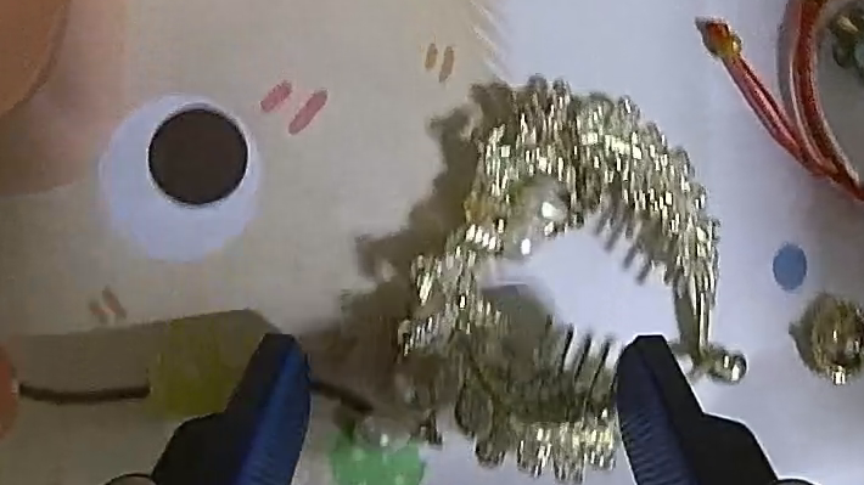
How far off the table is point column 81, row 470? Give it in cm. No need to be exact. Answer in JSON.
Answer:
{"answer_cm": 0}
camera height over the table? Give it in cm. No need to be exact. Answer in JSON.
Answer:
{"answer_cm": 13}
